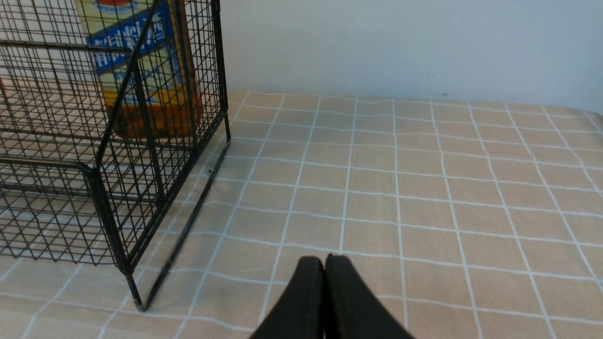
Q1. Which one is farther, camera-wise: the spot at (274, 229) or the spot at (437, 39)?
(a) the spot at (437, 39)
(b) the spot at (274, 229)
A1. a

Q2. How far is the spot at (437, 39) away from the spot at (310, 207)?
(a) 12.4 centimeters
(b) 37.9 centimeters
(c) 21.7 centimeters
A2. b

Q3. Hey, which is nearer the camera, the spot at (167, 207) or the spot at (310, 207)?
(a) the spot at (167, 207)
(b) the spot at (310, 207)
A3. a

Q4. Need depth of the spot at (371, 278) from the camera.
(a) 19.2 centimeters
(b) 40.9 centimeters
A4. b

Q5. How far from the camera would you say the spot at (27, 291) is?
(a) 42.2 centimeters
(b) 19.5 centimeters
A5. a

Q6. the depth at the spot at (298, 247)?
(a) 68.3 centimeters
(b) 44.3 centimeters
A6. b

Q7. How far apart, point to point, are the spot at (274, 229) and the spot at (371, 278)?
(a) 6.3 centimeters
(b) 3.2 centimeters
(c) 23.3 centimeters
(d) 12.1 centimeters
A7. d

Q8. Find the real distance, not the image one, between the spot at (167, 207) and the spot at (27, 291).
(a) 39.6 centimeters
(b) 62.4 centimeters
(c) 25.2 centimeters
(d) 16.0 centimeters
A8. d

